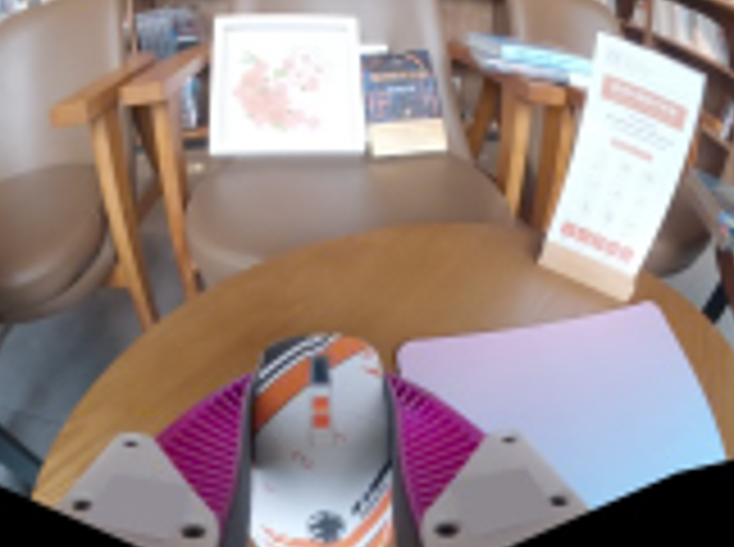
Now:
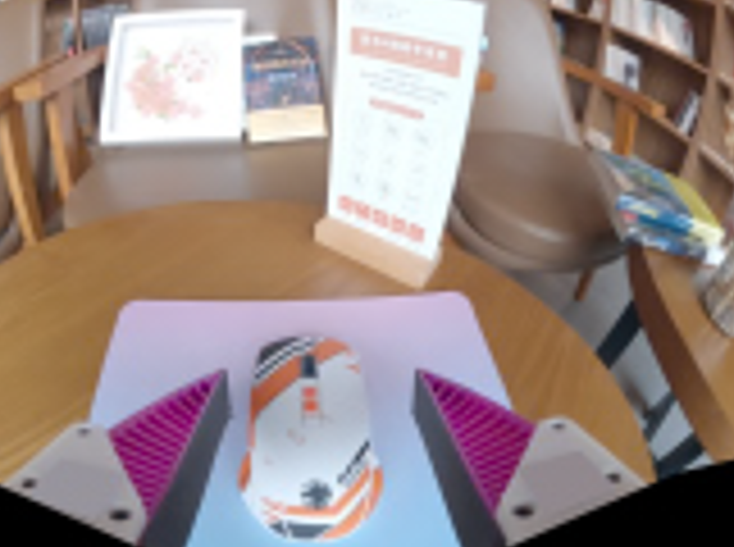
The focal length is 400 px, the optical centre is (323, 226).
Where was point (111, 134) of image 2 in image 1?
[221, 144]
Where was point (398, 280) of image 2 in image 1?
[611, 296]
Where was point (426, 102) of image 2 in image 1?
[656, 147]
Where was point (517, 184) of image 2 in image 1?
hidden
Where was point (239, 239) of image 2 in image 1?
[472, 265]
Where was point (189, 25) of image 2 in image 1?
[299, 31]
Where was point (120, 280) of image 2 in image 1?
[372, 317]
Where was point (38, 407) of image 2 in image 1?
hidden
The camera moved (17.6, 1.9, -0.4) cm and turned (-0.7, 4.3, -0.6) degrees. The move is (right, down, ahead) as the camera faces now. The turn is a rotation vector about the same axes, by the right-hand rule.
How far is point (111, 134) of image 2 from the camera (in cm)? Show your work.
In image 1: (221, 144)
Lens distortion: too large to triangulate
Estimated depth ≈ 67.9 cm
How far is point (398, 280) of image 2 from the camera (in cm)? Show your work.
In image 1: (611, 296)
Lens distortion: too large to triangulate
Estimated depth ≈ 30.9 cm
